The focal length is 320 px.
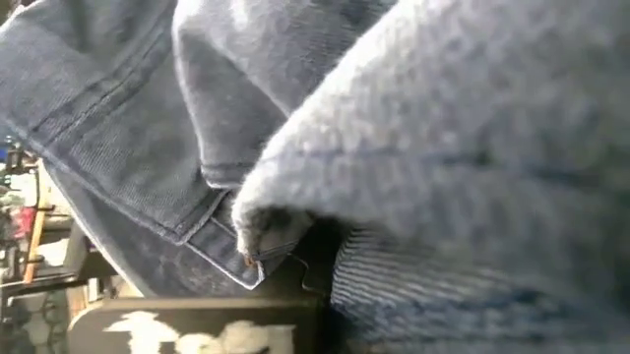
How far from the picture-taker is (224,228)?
0.153 m

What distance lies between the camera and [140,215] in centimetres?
13.8

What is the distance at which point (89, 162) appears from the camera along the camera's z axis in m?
0.131

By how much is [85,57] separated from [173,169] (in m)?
0.061

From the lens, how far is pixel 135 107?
0.146 m

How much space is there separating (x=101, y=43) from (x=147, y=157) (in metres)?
0.055

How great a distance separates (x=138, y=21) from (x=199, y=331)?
161 mm

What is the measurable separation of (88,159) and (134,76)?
4.3cm

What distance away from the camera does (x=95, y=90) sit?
13.7 centimetres

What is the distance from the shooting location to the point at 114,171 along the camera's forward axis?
0.136m

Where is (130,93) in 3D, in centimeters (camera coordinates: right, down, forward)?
(-8.4, -3.7, 14.5)

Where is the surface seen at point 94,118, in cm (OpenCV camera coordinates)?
(-9.3, -2.4, 13.6)

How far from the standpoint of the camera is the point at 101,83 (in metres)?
0.139

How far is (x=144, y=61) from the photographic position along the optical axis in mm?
148

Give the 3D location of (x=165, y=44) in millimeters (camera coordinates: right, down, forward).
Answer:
(-71, -62, 152)

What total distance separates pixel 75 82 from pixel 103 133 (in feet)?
0.079

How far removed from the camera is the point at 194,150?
15.7 cm
